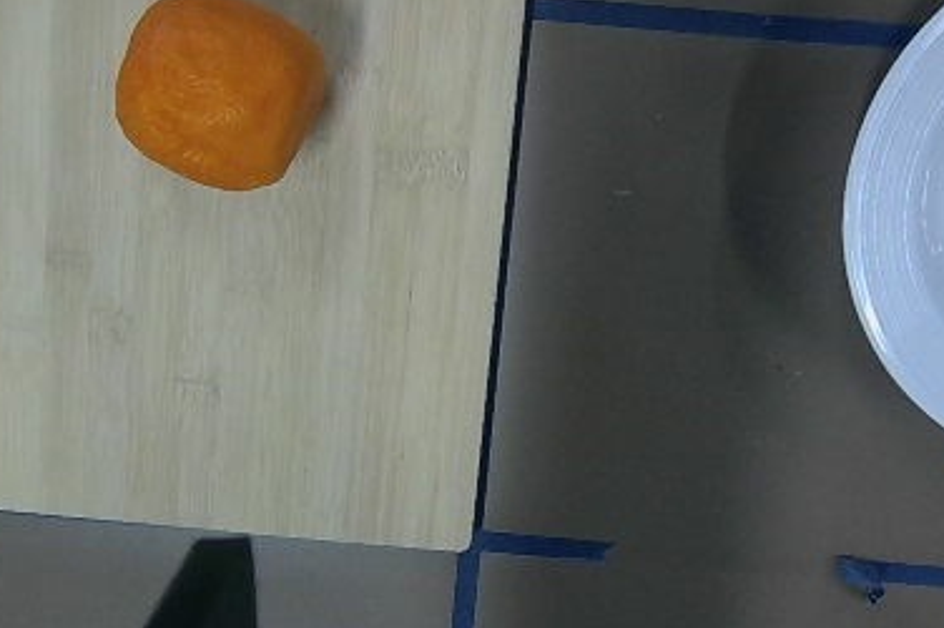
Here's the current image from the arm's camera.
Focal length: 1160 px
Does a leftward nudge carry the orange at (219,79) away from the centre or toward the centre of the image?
away from the centre

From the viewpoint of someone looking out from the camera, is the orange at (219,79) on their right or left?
left

